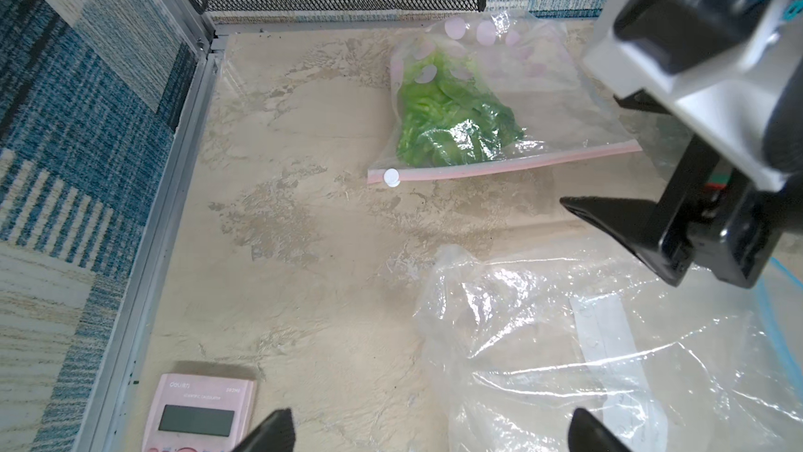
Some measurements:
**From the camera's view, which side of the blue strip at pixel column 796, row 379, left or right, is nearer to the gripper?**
Left.

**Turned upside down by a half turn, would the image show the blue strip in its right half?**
No.

